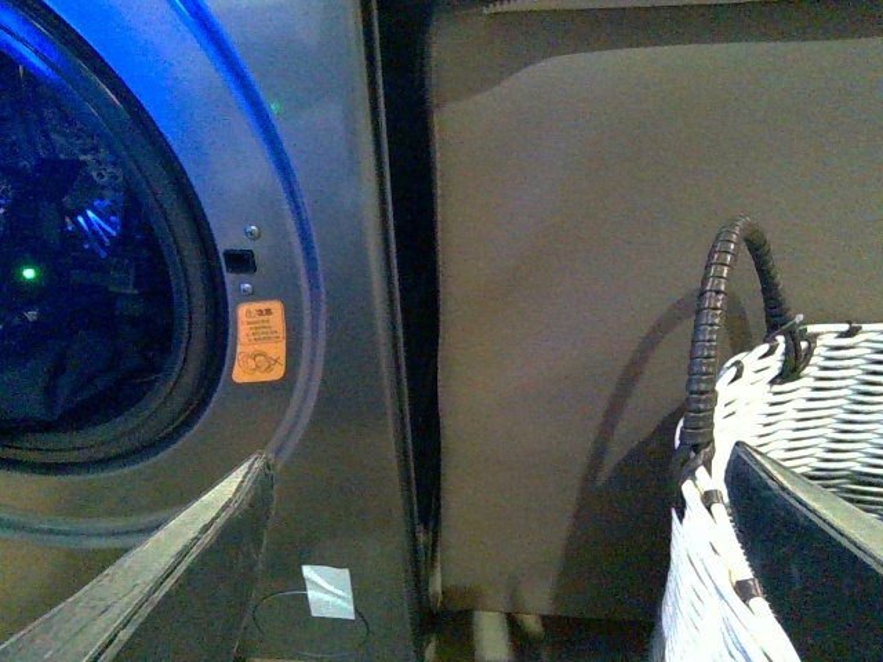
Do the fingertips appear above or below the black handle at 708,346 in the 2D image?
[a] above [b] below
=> b
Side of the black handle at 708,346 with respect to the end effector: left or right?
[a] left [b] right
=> b
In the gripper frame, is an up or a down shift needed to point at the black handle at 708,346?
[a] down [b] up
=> a
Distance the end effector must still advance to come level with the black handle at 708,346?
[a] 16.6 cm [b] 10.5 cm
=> b
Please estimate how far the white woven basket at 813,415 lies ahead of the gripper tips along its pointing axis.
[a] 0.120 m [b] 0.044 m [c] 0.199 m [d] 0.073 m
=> c
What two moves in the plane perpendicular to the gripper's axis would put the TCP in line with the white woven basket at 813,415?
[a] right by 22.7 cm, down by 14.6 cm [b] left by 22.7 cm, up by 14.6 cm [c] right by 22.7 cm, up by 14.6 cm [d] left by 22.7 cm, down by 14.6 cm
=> a
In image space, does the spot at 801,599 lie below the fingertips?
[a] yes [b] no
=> a
